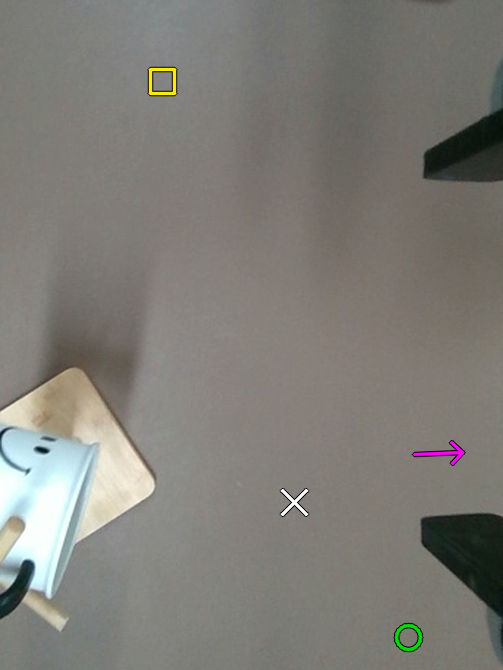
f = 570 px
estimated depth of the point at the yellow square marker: 58.7 cm
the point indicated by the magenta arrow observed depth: 66.3 cm
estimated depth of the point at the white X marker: 64.2 cm
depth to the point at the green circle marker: 67.2 cm
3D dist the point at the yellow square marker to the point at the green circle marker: 68.2 cm
